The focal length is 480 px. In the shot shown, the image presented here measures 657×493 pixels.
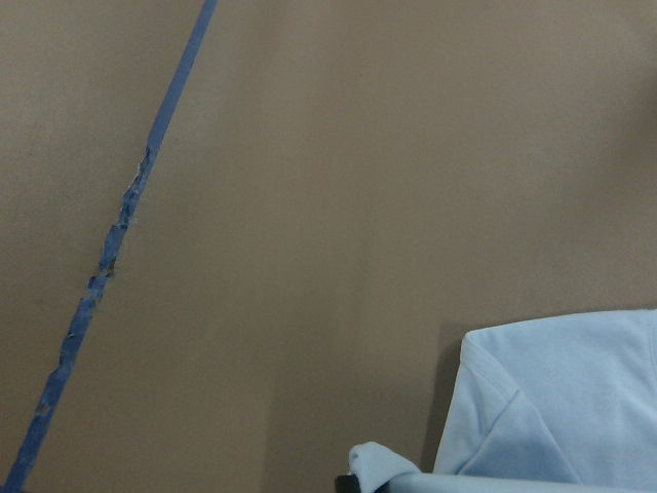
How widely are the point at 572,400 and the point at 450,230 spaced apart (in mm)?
110

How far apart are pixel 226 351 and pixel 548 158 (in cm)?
22.9

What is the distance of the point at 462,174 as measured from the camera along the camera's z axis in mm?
298

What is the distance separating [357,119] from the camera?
0.313 metres

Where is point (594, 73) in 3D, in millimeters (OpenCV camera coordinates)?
(184, -122, 329)

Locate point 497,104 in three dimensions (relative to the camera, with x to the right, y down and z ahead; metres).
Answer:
(0.112, -0.097, 0.319)

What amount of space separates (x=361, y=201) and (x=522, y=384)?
134 mm

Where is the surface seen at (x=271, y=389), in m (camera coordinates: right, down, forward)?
(-0.030, 0.072, 0.247)

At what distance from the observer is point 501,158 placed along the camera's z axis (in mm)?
303

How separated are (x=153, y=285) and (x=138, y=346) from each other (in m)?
0.035

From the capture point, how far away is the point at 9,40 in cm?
33.8

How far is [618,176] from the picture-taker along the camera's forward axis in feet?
0.977

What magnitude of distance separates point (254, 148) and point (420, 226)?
0.379ft

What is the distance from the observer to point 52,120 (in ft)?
1.020

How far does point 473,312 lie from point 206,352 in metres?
0.147

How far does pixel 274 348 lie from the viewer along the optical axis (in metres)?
0.255

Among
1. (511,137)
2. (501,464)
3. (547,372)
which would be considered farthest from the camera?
(511,137)

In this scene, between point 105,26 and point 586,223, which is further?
point 105,26

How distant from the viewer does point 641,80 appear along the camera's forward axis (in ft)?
1.074

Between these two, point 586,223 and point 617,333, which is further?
point 586,223

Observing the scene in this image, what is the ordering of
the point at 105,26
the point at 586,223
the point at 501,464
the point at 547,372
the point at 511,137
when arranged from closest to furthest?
the point at 501,464 → the point at 547,372 → the point at 586,223 → the point at 511,137 → the point at 105,26

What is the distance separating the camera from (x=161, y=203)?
0.288 meters

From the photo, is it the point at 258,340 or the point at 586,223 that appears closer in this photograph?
the point at 258,340
